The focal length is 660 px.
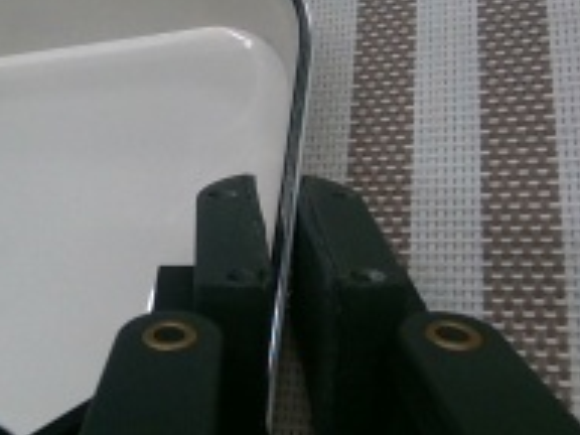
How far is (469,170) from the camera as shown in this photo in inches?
4.45

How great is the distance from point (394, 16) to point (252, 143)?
40 millimetres

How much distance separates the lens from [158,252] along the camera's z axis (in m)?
0.111

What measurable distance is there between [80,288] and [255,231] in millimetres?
51

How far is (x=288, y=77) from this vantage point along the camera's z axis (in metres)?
0.126

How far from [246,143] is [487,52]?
0.152 feet

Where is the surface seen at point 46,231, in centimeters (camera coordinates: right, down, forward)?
(-5.2, 0.3, 13.5)

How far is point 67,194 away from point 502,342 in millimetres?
99

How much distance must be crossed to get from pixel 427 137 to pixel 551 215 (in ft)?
0.080

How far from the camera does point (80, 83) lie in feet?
0.486

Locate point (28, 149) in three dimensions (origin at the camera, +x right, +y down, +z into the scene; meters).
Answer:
(-0.059, -0.015, 0.142)

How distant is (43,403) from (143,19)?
3.33 inches

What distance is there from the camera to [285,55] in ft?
0.423

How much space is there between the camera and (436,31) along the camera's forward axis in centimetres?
12.6

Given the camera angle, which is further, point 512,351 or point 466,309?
point 466,309

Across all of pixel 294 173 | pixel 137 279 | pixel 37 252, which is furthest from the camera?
pixel 37 252

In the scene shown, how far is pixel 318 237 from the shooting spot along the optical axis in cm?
8.1

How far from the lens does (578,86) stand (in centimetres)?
11.3

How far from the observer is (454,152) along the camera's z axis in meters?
0.115

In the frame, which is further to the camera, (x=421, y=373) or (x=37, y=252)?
(x=37, y=252)

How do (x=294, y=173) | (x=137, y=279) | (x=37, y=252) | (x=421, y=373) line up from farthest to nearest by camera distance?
1. (x=37, y=252)
2. (x=137, y=279)
3. (x=294, y=173)
4. (x=421, y=373)

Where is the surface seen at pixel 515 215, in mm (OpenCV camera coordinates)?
(35, 0, 108)
